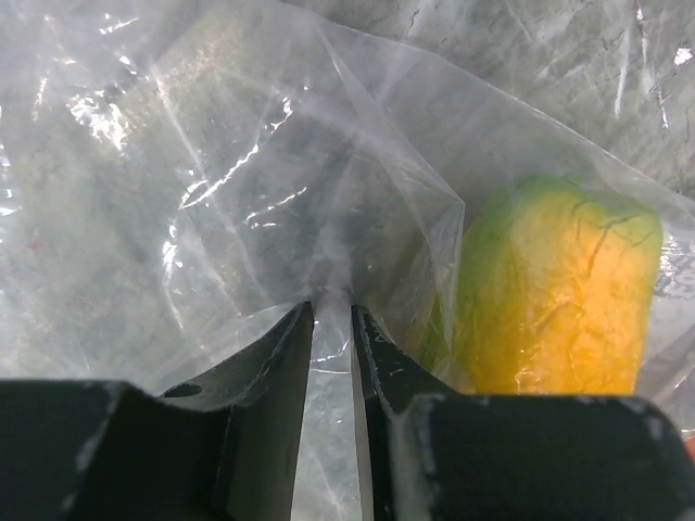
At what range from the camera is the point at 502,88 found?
124 mm

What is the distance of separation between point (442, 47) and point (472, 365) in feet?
0.287

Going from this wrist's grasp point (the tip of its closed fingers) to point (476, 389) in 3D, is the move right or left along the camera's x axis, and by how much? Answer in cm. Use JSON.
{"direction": "right", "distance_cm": 4.0}

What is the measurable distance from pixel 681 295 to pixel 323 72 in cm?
16.2

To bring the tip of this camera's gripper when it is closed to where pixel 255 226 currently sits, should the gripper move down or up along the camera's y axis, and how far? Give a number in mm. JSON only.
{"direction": "up", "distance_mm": 29}

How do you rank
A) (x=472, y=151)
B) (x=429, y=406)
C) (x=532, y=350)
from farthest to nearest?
(x=472, y=151)
(x=532, y=350)
(x=429, y=406)

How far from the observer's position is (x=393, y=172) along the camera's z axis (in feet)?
0.434

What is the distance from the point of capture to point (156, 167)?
0.406 feet

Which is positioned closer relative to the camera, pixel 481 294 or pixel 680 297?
pixel 481 294

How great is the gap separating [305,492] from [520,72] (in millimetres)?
194

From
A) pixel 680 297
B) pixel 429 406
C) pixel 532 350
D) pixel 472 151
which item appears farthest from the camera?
pixel 680 297

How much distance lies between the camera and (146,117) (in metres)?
0.117

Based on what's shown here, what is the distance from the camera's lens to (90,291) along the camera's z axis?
14.0 centimetres

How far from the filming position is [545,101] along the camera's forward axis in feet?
0.417

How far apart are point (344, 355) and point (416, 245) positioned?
5.2cm

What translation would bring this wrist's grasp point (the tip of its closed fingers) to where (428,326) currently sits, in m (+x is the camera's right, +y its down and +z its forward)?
(0.033, 0.003, -0.011)

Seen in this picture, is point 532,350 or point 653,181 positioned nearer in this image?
point 532,350

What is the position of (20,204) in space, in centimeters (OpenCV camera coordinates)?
(-9.6, -1.7, 12.4)

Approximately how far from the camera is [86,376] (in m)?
0.155

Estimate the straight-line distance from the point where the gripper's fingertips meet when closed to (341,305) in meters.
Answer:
0.006

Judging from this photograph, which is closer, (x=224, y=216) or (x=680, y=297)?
(x=224, y=216)

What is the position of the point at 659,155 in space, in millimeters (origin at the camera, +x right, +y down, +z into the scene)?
(104, -36, 139)

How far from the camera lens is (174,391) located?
2.88 inches

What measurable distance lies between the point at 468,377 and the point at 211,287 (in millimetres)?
87

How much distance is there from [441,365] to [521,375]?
2.4cm

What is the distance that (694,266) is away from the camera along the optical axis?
160 millimetres

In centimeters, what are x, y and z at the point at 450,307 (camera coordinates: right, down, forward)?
(3.0, 1.3, 12.2)
